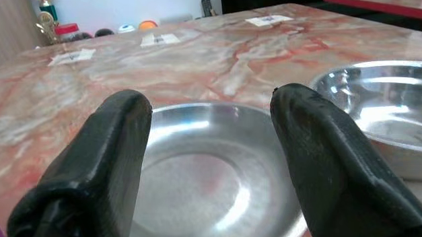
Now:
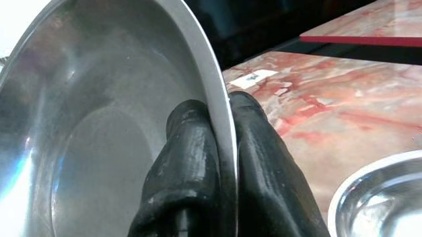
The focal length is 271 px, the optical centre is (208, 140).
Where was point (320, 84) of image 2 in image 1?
[328, 32]
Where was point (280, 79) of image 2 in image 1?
[294, 24]
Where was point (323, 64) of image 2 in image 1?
[337, 19]
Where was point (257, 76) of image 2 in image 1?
[273, 19]
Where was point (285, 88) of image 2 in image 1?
[297, 30]
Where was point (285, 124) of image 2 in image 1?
[288, 53]
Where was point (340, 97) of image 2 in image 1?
[343, 43]
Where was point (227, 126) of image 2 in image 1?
moved
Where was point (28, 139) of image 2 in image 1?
out of view
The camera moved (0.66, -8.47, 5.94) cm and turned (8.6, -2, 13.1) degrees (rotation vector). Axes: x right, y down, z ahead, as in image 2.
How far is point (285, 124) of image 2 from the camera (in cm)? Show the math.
In image 1: (288, 53)
Lens distortion: small
Corrected for the turn = (288, 53) rotated by (-8.6, 2, -13.1) degrees = (278, 79)
Disparity in y = 79 - 124 = -45 px
Pixels from centre = 79 - 140 = -61 px
Depth = (focal length · move down - pixels from centre · move ahead) / disparity = (271 · (-8.47) - (-61) · 5.94) / (-45) = (-2295.37 - (-362.34)) / (-45) = -1933.03 / (-45) = 43.0 cm
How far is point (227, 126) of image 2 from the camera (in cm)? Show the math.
In image 1: it moved, so can't triangulate
Depth ≈ 6.7 cm
